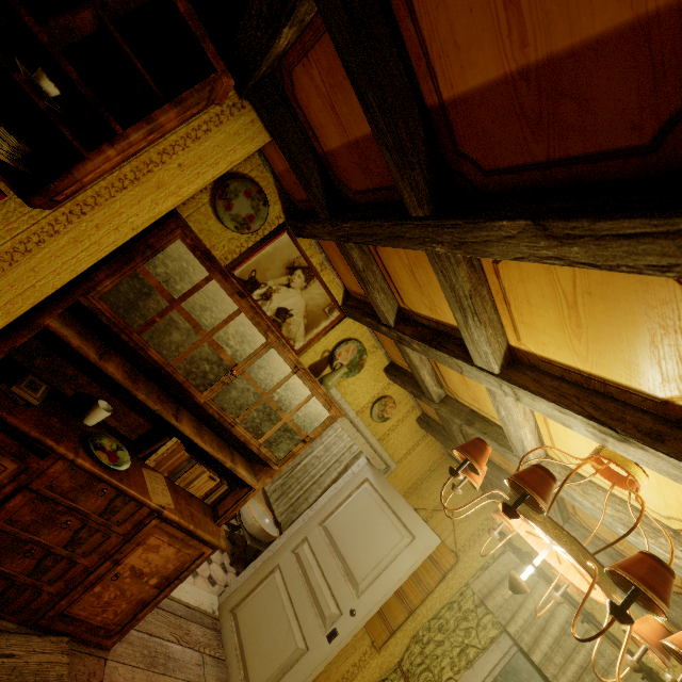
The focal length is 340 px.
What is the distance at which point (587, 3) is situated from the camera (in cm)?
62

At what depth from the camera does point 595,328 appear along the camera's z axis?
1.11 meters

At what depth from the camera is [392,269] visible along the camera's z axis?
6.51 feet

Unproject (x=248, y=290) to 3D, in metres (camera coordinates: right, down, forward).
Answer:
(-0.69, -0.38, 2.57)

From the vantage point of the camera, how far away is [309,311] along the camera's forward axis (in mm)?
2848

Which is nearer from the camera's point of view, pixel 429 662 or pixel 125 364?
pixel 125 364

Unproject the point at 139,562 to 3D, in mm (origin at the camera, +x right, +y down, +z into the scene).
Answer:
(-1292, 1415, 2182)

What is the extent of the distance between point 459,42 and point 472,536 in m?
3.97

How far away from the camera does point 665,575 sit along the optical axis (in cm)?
96

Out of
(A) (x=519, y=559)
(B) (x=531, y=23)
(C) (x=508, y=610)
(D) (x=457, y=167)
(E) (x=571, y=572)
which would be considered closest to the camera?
(B) (x=531, y=23)

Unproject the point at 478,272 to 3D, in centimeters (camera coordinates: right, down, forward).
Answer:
(55, -27, 135)

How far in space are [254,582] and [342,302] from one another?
2925mm

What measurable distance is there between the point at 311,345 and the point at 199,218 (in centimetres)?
129

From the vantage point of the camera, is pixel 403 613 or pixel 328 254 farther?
pixel 403 613

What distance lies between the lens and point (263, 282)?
2605 millimetres

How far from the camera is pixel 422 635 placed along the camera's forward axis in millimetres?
3035

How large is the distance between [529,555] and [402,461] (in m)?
1.42

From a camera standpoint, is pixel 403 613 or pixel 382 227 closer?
pixel 382 227

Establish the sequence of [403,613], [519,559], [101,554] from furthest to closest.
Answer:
[403,613], [519,559], [101,554]

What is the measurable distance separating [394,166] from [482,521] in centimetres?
368

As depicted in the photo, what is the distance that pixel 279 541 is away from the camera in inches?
143

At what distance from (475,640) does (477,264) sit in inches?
127

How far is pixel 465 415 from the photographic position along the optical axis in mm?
2541
